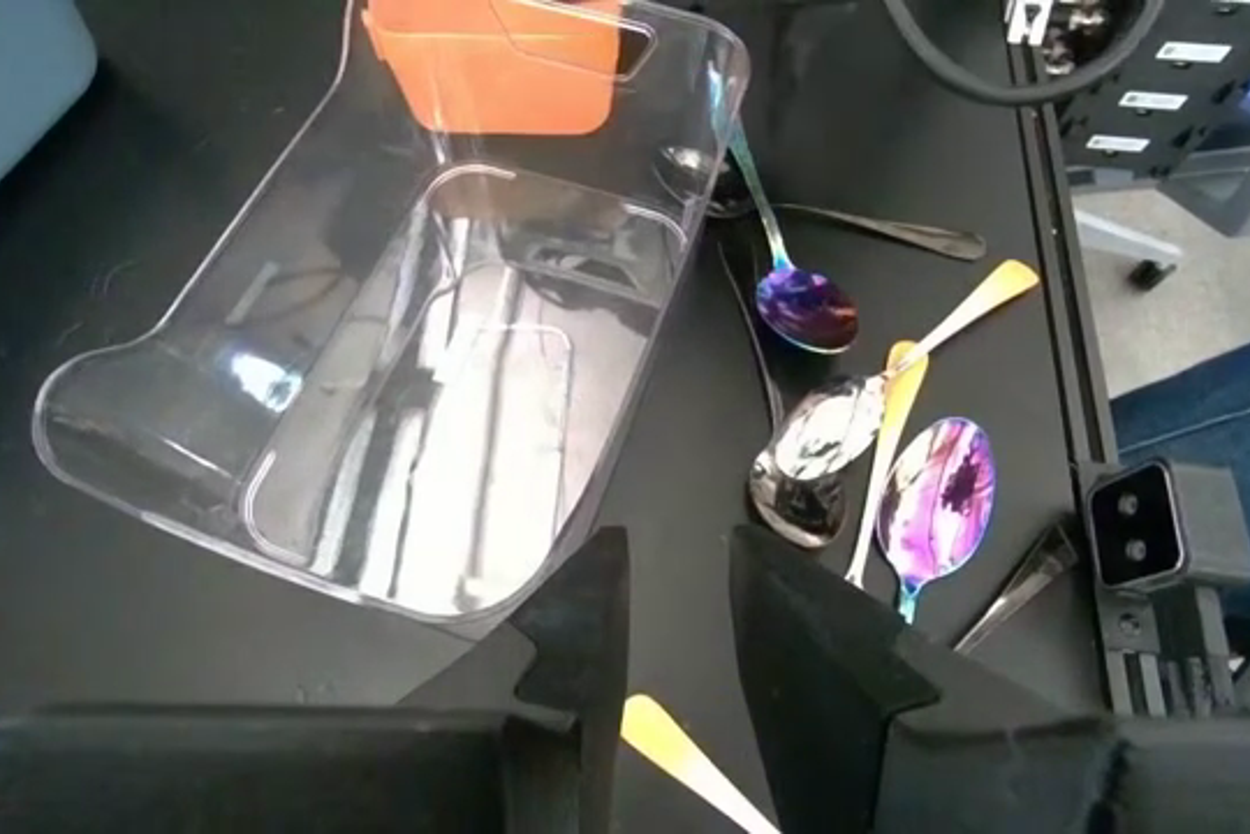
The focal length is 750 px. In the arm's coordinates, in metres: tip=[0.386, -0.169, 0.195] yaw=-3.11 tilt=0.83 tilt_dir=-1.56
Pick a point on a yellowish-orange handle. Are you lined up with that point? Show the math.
Yellowish-orange handle: pixel (670, 754)
Spot straight below the gripper: (621, 721)
Offset right in the image ≈ 0.019 m
Offset up in the image ≈ -0.013 m
Image right, in the arm's axes = (cos(yaw), sin(yaw)) = (cos(-3.11), sin(-3.11)) = (-1.000, -0.032)
Image up, in the arm's axes = (-sin(yaw), cos(yaw)) = (0.032, -1.000)
Move = offset right × image right + offset up × image up = 0.019 × (-1.000, -0.032) + (-0.013) × (0.032, -1.000) = (-0.019, 0.012) m
Target = tip + move = (0.386, -0.169) + (-0.019, 0.012) = (0.367, -0.157) m
Distance to move = √((-0.019)² + 0.012²) = 0.022 m
Lined up (within 0.02 m)? 0.022 ≥ 0.02, so no
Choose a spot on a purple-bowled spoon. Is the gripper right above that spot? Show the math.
Purple-bowled spoon: pixel (936, 492)
Spot straight below the gripper: (621, 721)
Offset right in the image ≈ 0.129 m
Offset up in the image ≈ 0.083 m
Image right, in the arm's axes = (cos(yaw), sin(yaw)) = (cos(-3.11), sin(-3.11)) = (-1.000, -0.032)
Image up, in the arm's axes = (-sin(yaw), cos(yaw)) = (0.032, -1.000)
Move = offset right × image right + offset up × image up = 0.129 × (-1.000, -0.032) + 0.083 × (0.032, -1.000) = (-0.126, -0.087) m
Target = tip + move = (0.386, -0.169) + (-0.126, -0.087) = (0.260, -0.256) m
Distance to move = √((-0.126)² + (-0.087)²) = 0.153 m
Lined up (within 0.02 m)? 0.153 ≥ 0.02, so no
